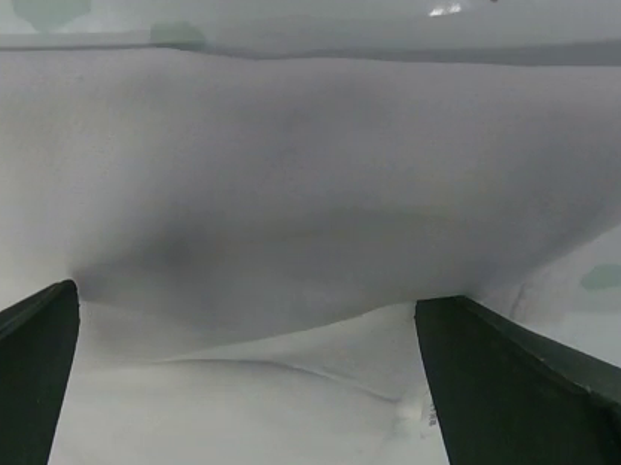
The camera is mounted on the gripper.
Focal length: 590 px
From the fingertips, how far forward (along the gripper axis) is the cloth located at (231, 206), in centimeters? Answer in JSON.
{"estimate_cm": 1.1}
